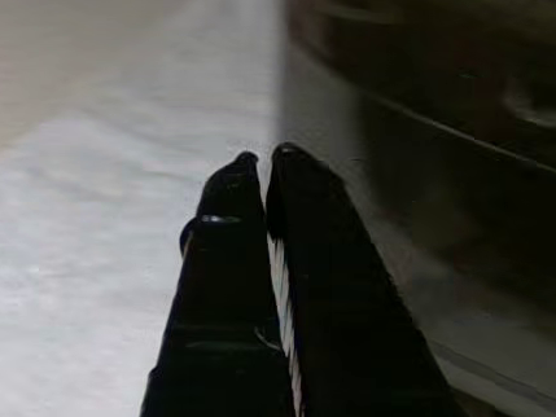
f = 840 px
Compare the depth of the surface at <9, 227> and the surface at <249, 20>. Which is farther? Reply in plain English.
Of the surface at <9, 227> and the surface at <249, 20>, the more distant from the viewpoint is the surface at <249, 20>.

What is the Euclidean distance between the surface at <498, 18> and the surface at <406, 1> in centimeters? Reply in plain English.
Measured in 3D, the distance from the surface at <498, 18> to the surface at <406, 1> is 2.7cm.

Of the surface at <191, 123> and the surface at <144, 271>, is the latter farther from the camera? Answer yes or no.
no

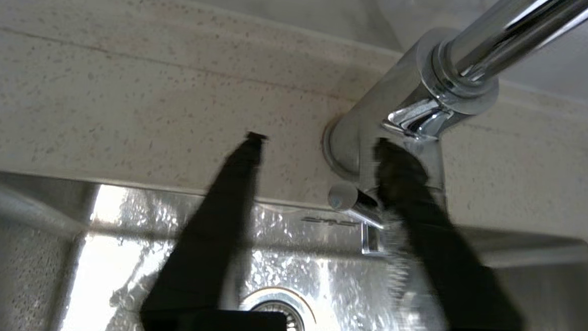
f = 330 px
Compare the depth of the surface at <117, 243> and the surface at <467, 170>. Which is farther? Reply in plain English.
Of the surface at <117, 243> and the surface at <467, 170>, the more distant from the viewpoint is the surface at <117, 243>.

What is the Euclidean distance between the surface at <426, 63> and the surface at <573, 175> in centimeters? Reply in plain English.
Measured in 3D, the distance from the surface at <426, 63> to the surface at <573, 175> is 25.6cm.

Of the surface at <573, 175> and the surface at <262, 60>, is the latter farther from the camera? Answer yes or no.
no

